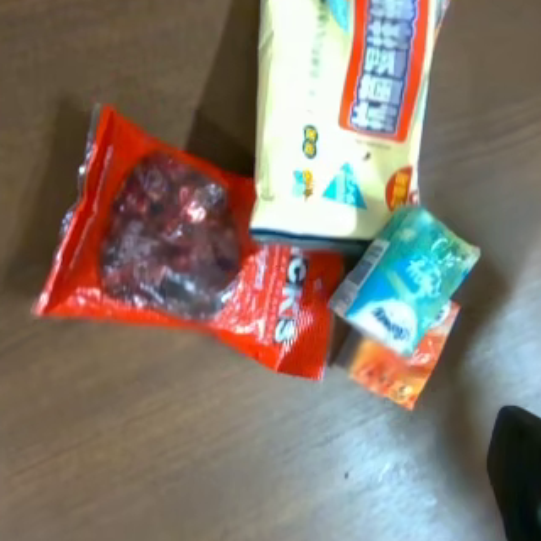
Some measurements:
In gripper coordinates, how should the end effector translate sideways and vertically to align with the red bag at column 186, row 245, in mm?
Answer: 19 millimeters to the left / 56 millimeters down
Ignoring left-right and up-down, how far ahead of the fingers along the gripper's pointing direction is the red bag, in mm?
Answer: approximately 190 millimeters
